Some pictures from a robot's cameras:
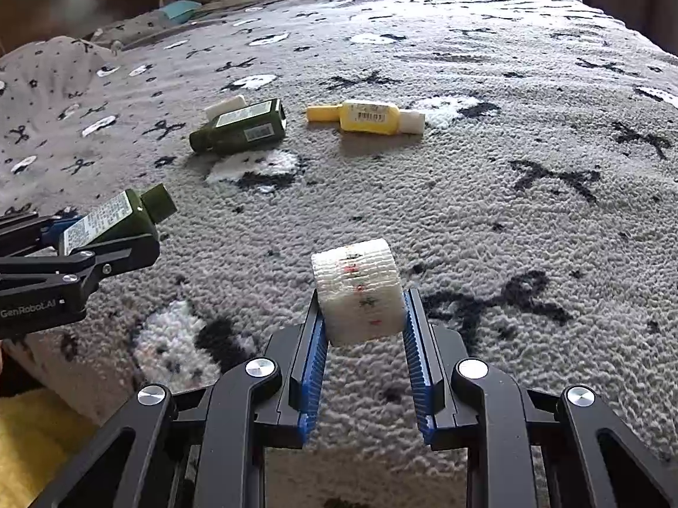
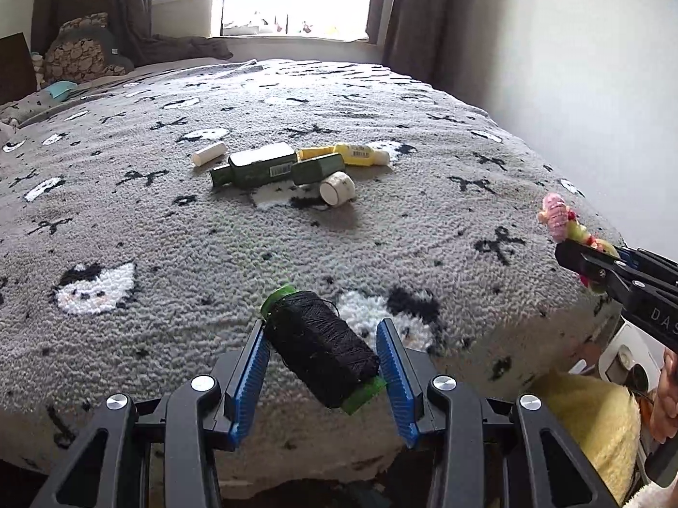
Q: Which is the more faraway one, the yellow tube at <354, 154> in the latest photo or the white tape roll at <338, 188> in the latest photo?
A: the yellow tube
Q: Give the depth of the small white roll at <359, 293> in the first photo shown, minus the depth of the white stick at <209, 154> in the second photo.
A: -27 cm
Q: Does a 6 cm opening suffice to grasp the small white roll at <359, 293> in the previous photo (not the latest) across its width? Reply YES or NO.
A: YES
